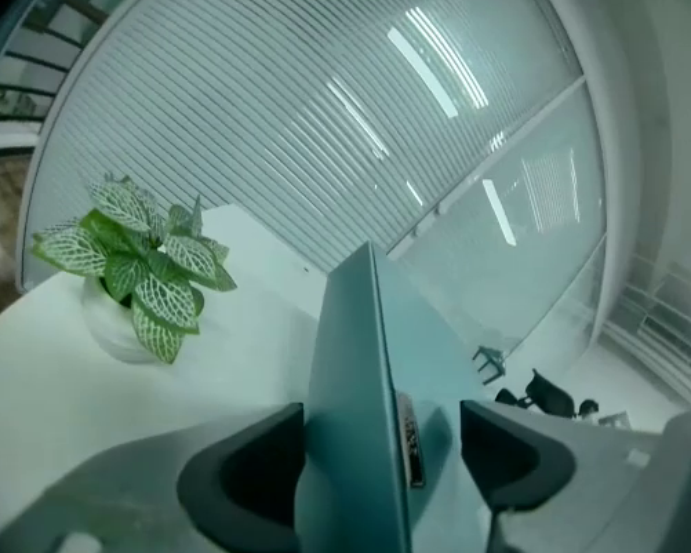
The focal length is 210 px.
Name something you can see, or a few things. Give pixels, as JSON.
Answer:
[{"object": "plant", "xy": [139, 272]}]

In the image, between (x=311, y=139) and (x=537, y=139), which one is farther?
(x=537, y=139)

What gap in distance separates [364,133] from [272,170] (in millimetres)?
240

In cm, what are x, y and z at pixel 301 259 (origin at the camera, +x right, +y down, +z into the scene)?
(-10.7, -4.1, 51.0)

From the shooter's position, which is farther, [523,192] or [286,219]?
[523,192]

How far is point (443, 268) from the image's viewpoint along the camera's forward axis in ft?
2.148

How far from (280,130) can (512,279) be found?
0.994 m

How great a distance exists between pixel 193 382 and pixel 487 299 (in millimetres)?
953

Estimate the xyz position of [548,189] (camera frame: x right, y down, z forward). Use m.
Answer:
(0.819, -0.395, 0.596)

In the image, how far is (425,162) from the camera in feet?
1.707

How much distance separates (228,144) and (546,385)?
1.387 m

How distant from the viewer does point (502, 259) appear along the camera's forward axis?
0.688 meters

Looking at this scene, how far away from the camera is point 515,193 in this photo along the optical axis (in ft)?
1.921

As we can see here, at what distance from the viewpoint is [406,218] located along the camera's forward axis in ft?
1.889

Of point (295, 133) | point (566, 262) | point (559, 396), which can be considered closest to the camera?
point (295, 133)

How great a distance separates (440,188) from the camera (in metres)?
0.555

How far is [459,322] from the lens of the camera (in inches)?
30.45

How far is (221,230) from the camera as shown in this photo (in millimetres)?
312
